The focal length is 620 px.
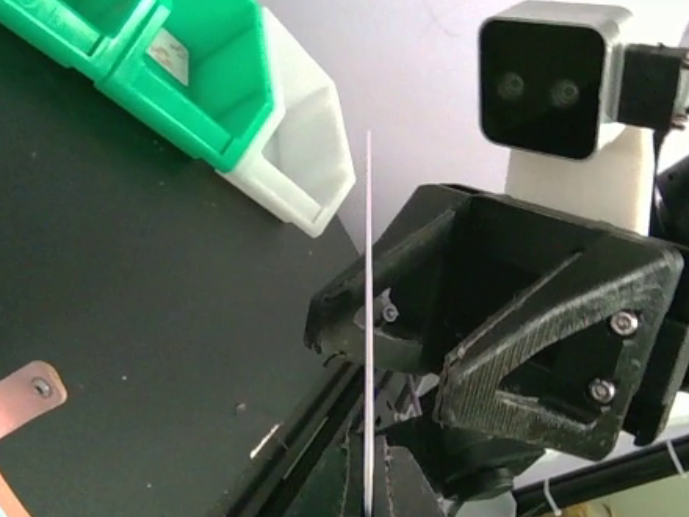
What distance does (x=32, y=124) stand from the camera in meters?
0.375

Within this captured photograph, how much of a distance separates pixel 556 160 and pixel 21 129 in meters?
0.310

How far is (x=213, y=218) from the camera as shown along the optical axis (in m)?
0.497

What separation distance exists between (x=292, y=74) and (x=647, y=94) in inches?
19.32

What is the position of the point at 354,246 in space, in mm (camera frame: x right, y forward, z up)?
(13, 740, 14)

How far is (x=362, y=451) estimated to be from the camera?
91mm

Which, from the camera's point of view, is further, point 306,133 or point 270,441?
point 306,133

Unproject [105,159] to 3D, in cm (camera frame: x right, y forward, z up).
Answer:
(-16.0, 41.8, 6.7)

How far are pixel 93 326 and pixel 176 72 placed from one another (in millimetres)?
283

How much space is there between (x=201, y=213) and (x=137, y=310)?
0.125m

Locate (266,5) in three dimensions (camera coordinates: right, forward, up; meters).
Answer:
(-0.093, 0.748, 0.305)

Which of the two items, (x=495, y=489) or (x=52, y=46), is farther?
(x=495, y=489)

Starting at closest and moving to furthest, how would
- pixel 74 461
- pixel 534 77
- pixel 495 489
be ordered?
pixel 534 77 → pixel 74 461 → pixel 495 489

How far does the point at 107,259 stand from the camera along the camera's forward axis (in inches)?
14.90

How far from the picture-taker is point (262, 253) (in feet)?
1.764

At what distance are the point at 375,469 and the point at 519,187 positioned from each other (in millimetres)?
153

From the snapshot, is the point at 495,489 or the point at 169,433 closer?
the point at 169,433

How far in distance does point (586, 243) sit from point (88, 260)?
0.944 ft

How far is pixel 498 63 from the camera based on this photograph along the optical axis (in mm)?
191

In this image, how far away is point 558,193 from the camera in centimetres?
20.3

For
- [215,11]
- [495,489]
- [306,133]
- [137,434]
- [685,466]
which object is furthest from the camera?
[685,466]

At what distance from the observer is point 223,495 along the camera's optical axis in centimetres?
37.3

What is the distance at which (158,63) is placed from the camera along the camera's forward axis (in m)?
0.525
